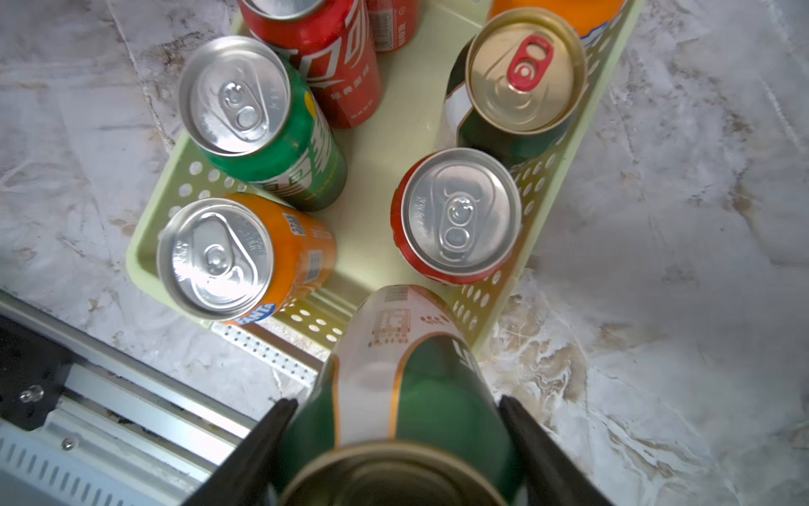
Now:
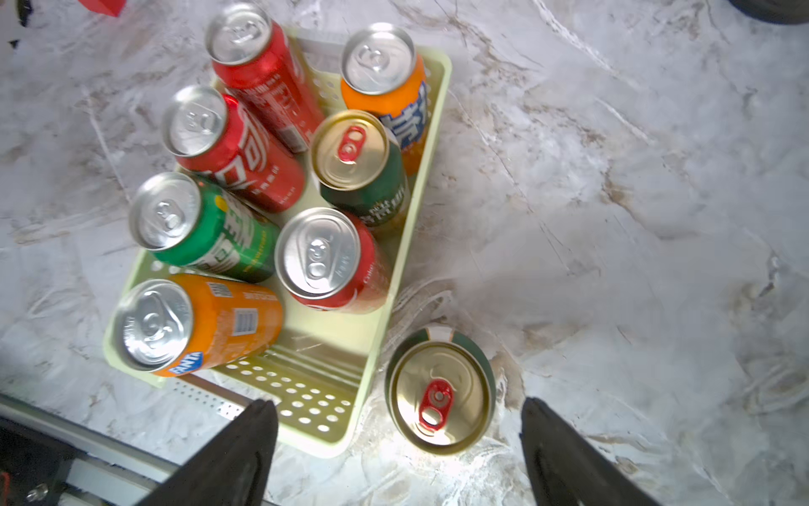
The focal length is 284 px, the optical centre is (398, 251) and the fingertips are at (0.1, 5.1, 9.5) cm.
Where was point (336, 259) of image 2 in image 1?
[484, 229]
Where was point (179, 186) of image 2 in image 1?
[256, 64]
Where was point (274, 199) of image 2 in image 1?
[344, 110]
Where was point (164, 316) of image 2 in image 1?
[231, 250]
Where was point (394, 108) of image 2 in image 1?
[583, 23]
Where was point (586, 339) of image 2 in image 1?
[661, 349]
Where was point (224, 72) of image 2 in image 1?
out of view
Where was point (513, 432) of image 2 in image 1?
[565, 423]
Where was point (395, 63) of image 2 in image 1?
out of view
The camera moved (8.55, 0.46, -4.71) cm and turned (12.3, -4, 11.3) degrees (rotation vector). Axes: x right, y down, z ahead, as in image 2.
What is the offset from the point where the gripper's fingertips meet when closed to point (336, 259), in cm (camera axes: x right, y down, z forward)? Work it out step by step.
Match in image 1: (484, 229)
Lens distortion: small
Without the rotation = (484, 229) rotated by (-12.3, 4, -11.3) degrees = (506, 271)
Shift in x = 506 − 336 = 170 px
Pixels from centre = 506 − 398 = 108 px
Depth = (focal length × move right − pixels from centre × move ahead) ÷ shift = (284 × 8.55 − 108 × (-4.71)) ÷ 170 = (2428.2 − (-508.68)) ÷ 170 = 2936.88 ÷ 170 = 17.3 cm
Right of the camera = (x − centre x) × depth ÷ focal length = (336 − 398) × 17.3 ÷ 284 = -3.8 cm
Down from the camera = (y − centre y) × depth ÷ focal length = (259 − 251) × 17.3 ÷ 284 = 0.5 cm
From the fingertips = (right, down, depth) − fingertips = (-3.8, 0.5, 17.3) − (0.1, 5.1, 9.5) = (-3.9, -4.6, 7.8) cm
Between the fingers? no
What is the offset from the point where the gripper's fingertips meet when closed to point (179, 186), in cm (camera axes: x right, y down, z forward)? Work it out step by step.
Match in image 1: (256, 64)
Lens distortion: small
Without the rotation = (256, 64) rotated by (-12.3, 4, -11.3) degrees = (268, 170)
Shift in x = 268 − 179 = 89 px
Pixels from centre = 268 − 398 = -130 px
Depth = (focal length × move right − pixels from centre × move ahead) ÷ shift = (284 × 8.55 − (-130) × (-4.71)) ÷ 89 = (2428.2 − 612.3) ÷ 89 = 1815.9 ÷ 89 = 20.4 cm
Right of the camera ≈ -15.8 cm
Down from the camera ≈ -4.4 cm
From the fingertips = (right, down, depth) − fingertips = (-15.8, -4.4, 20.4) − (0.1, 5.1, 9.5) = (-15.9, -9.5, 10.9) cm
Between the fingers? no
